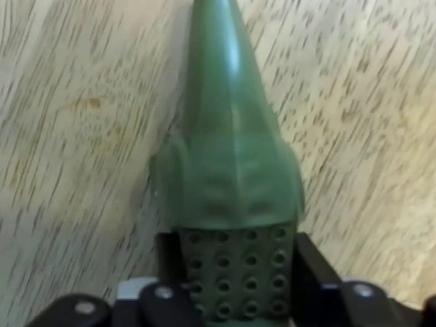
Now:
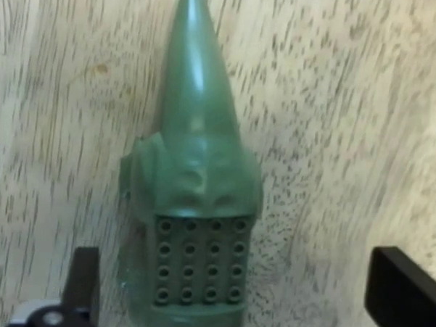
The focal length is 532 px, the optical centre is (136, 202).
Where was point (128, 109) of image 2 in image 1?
[113, 149]
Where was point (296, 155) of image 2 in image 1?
hidden
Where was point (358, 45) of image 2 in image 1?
[347, 128]
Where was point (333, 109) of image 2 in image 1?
[314, 186]
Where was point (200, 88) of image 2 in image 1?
moved
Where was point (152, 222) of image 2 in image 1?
moved
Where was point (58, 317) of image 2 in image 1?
on the gripper
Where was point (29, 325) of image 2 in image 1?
on the gripper
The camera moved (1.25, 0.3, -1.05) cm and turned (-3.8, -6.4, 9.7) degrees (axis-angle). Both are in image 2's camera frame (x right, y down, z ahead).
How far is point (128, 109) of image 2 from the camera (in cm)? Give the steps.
Same point in image 1: (113, 149)
Lens distortion: small
With the camera's turn undone = (113, 149) rotated by (3.8, 6.4, -9.7) degrees = (161, 113)
Disparity in x = 161 - 128 = 33 px
Pixels from centre = 161 - 136 = 25 px
Depth = (focal length · move right - pixels from centre · move ahead) / disparity = (532 · 1.25 - 25 · (-1.05)) / 33 = (665 - (-26.25)) / 33 = 691.25 / 33 = 20.9 cm
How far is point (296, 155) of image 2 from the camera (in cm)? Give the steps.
Same point in image 1: hidden, so can't triangulate
Estimated depth ≈ 21.7 cm
